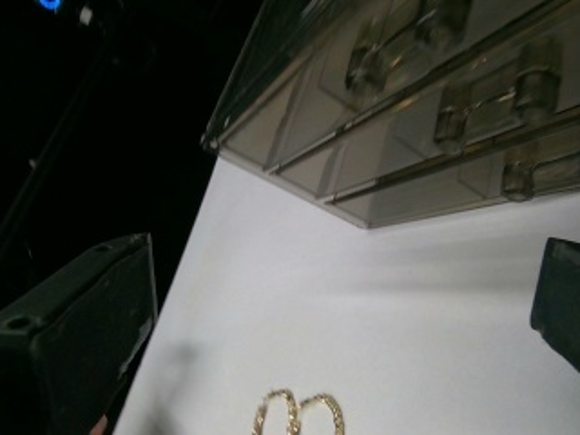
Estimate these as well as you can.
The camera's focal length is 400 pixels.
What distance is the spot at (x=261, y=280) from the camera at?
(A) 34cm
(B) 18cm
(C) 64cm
(A) 34cm
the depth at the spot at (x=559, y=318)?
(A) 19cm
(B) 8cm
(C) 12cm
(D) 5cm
(B) 8cm
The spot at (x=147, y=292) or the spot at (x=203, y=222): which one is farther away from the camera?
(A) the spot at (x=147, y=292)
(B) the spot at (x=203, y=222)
(B) the spot at (x=203, y=222)
